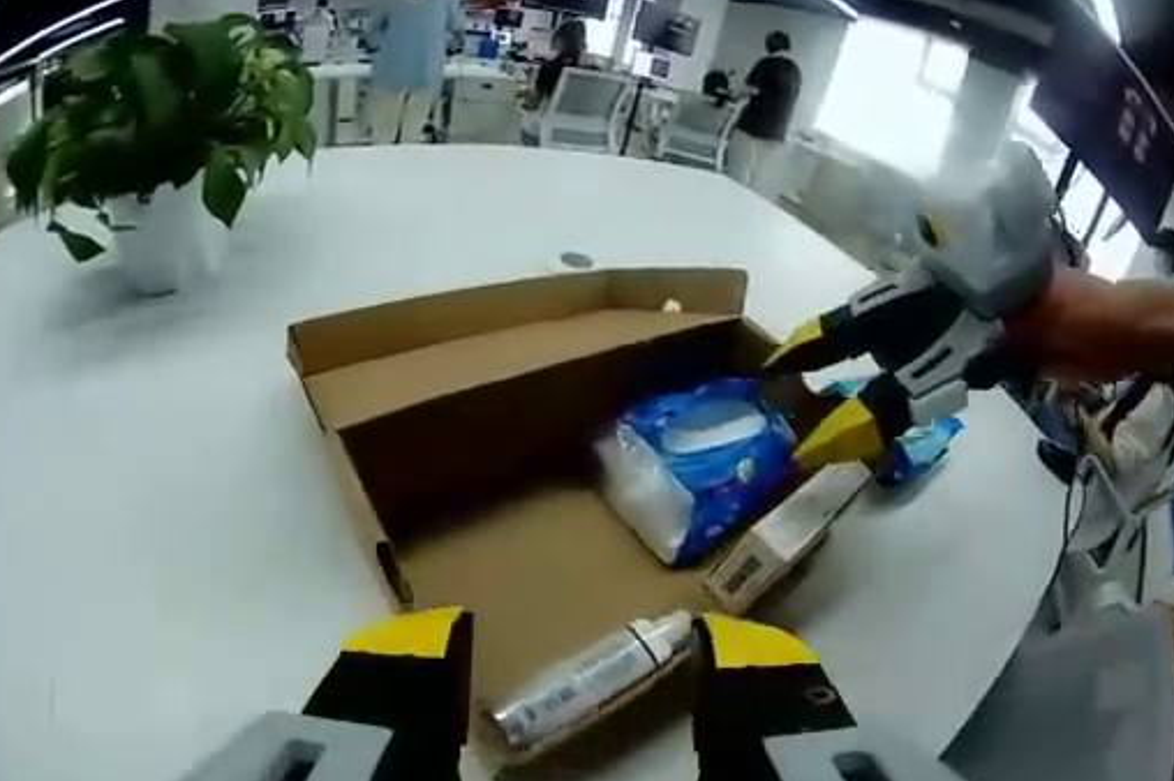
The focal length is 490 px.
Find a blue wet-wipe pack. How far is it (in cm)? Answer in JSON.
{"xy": [696, 458], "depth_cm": 27.2}
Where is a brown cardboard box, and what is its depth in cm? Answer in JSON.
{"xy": [461, 403], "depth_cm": 23.0}
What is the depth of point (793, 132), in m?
3.47
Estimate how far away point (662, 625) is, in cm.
21.7
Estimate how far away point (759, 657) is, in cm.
8.3
